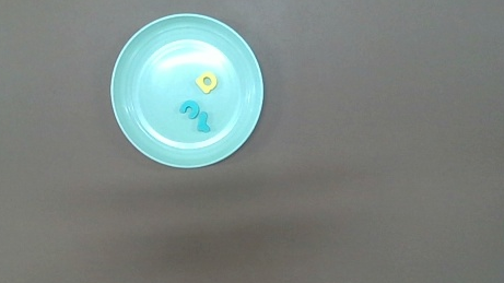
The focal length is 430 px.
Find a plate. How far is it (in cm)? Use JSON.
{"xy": [186, 89], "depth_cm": 56.7}
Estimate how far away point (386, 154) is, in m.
0.576
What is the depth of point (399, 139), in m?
0.572
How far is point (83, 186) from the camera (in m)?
0.602
